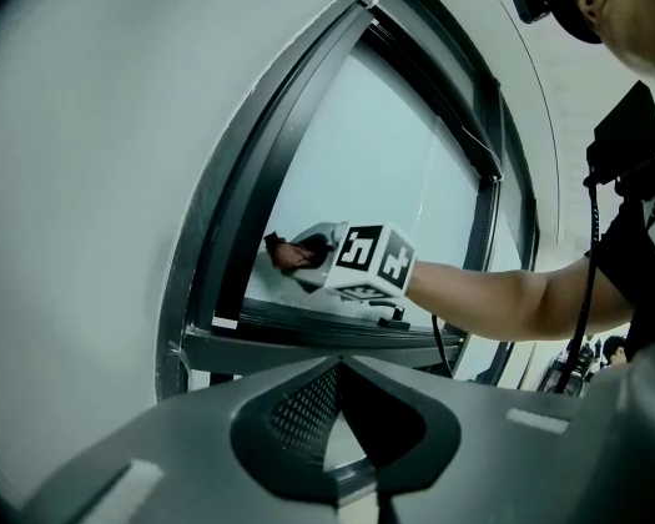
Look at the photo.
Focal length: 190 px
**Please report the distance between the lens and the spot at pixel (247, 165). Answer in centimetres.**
23.9

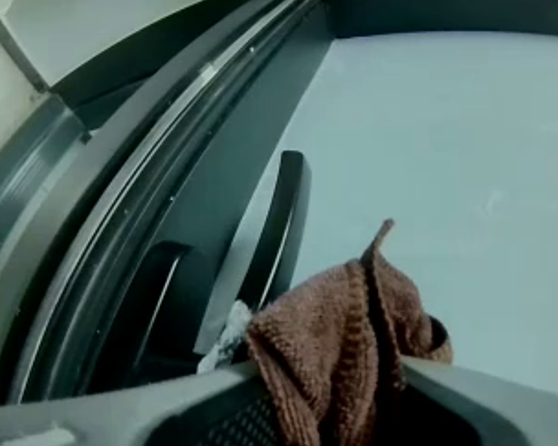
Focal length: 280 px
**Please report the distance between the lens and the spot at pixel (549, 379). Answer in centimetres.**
7.2

